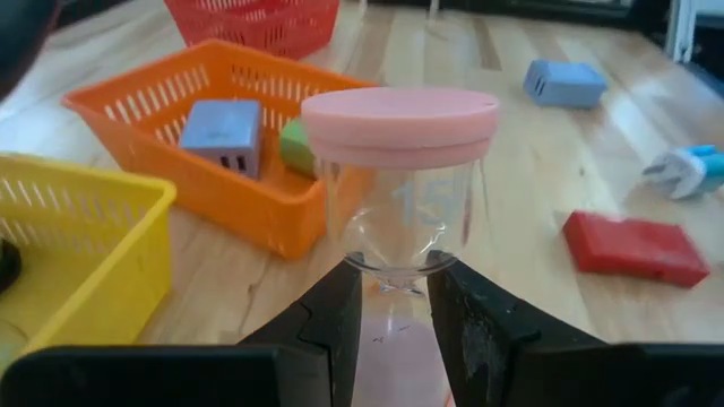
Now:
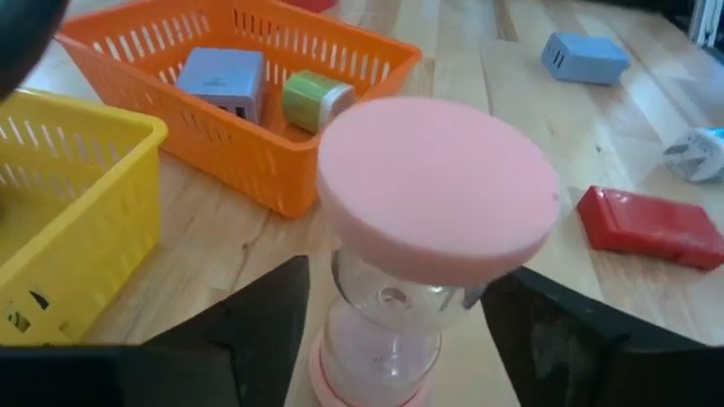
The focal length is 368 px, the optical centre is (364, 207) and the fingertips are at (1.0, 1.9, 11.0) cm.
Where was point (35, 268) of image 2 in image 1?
[71, 324]
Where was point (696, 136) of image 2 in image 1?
[671, 156]
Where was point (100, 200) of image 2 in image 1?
[121, 262]
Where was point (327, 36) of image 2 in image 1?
[318, 84]
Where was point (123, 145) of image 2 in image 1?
[138, 207]
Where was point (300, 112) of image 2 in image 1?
[296, 157]
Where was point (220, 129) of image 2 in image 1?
[223, 184]
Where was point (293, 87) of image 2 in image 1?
[289, 134]
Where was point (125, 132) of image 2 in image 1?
[139, 195]
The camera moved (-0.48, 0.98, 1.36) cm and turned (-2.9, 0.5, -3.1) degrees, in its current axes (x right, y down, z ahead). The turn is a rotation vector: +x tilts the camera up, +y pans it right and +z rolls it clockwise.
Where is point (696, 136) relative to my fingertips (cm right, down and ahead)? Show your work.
In image 1: (671, 156)
Lens distortion: small
Without the rotation = (671, 156) rotated by (2.9, -0.5, 3.1) degrees = (671, 154)
Parallax in x = 671 - 696 = -25 px
Pixels from centre = 671 - 364 = 307 px
Depth = (focal length * move right - pixels from centre * move ahead) / parallax = (368 * (-0.48) - 307 * 1.36) / (-25) = (-176.64 - 417.52) / (-25) = -594.16 / (-25) = 23.8 cm
Right of the camera ~ 21.8 cm
Down from the camera ~ -4.7 cm
From the fingertips = (right, down, depth) - fingertips = (21.8, -4.7, 23.8) - (1.0, 1.9, 11.0) = (20.8, -6.6, 12.8) cm
If I closed now, would that point be between the fingertips? no
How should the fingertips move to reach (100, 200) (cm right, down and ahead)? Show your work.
In image 1: (121, 262)
Lens distortion: small
Without the rotation = (121, 262) rotated by (2.9, -0.5, 3.1) degrees = (116, 230)
Parallax in y = 230 - 200 = 30 px
Pixels from centre = 230 - 207 = 23 px
Depth = (focal length * move down - pixels from centre * move ahead) / parallax = (368 * 0.98 - 23 * 1.36) / 30 = (360.64 - 31.28) / 30 = 329.36 / 30 = 11.0 cm
Right of the camera = (x - centre x) * depth / focal length = (100 - 364) * 11.0 / 368 = -7.9 cm
Down from the camera = (y - centre y) * depth / focal length = (200 - 207) * 11.0 / 368 = -0.2 cm
From the fingertips = (right, down, depth) - fingertips = (-7.9, -0.2, 11.0) - (1.0, 1.9, 11.0) = (-8.9, -2.1, 0.0) cm
If I closed now, would that point be between the fingertips? no
